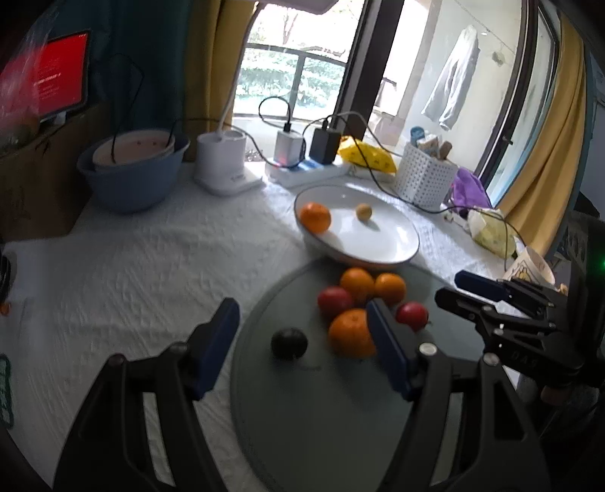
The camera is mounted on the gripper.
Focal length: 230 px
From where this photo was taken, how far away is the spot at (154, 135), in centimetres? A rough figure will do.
27

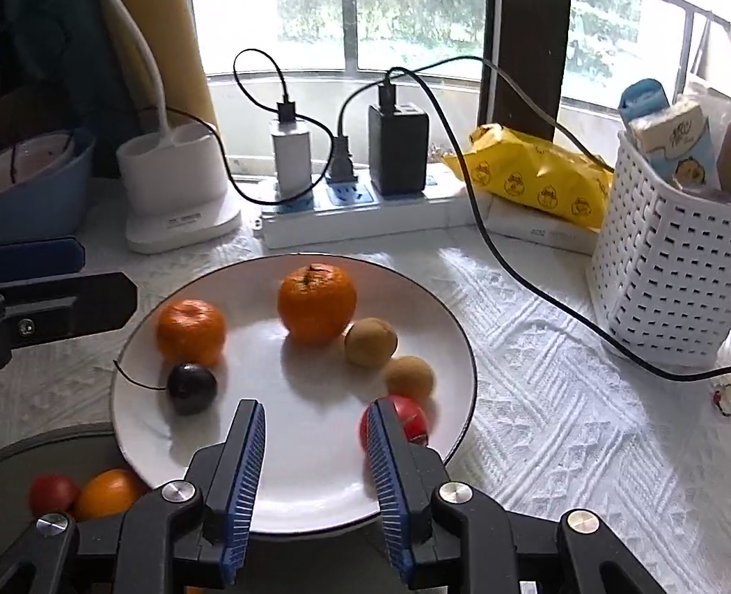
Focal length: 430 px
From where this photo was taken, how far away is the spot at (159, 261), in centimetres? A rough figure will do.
31

